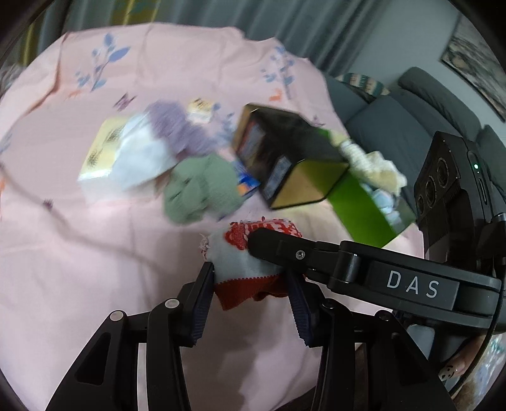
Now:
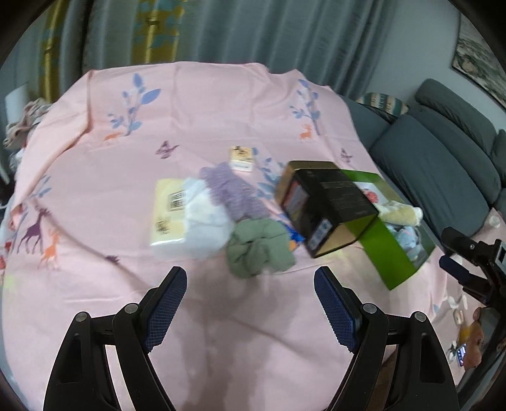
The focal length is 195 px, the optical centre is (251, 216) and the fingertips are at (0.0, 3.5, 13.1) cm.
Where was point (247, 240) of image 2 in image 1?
[186, 177]
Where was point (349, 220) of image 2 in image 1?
[312, 160]
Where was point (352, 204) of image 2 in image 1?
[317, 147]
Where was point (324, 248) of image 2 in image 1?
[283, 198]
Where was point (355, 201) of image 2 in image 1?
[321, 145]
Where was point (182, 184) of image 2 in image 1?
[126, 121]
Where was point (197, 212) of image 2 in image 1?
[131, 143]
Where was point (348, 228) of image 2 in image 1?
[312, 175]
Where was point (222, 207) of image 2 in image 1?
[161, 141]
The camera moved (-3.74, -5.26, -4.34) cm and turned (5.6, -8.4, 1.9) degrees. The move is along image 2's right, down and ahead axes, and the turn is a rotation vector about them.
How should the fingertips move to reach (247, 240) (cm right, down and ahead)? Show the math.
Match in image 1: (186, 177)
Lens distortion: small
Without the rotation = (186, 177) rotated by (-5.6, 8.4, -1.9) degrees = (216, 199)
Parallax in y = 199 - 240 = -41 px
Pixels from centre = 199 - 216 = -17 px
Depth = (focal length * move down - pixels from centre * move ahead) / parallax = (195 * (-5.26) - (-17) * (-4.34)) / (-41) = (-1025.7 - 73.78) / (-41) = -1099.48 / (-41) = 26.8 cm
Right of the camera = (x - centre x) * depth / focal length = (247 - 251) * 26.8 / 195 = -0.5 cm
Down from the camera = (y - centre y) * depth / focal length = (240 - 216) * 26.8 / 195 = 3.3 cm
Offset = (right, down, depth) - fingertips = (-0.5, 3.3, 26.8) - (0.0, 3.5, 13.1) = (-0.5, -0.2, 13.7) cm
Between the fingers? no
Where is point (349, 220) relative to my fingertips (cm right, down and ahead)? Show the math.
Match in image 1: (312, 160)
Lens distortion: too large to triangulate
Depth by eye ≈ 24.7 cm
Right of the camera ≈ 13.7 cm
Down from the camera ≈ 0.6 cm
Offset = (right, down, depth) - fingertips = (13.7, 0.6, 24.7) - (0.0, 3.5, 13.1) = (13.7, -2.9, 11.6) cm
Between the fingers? no
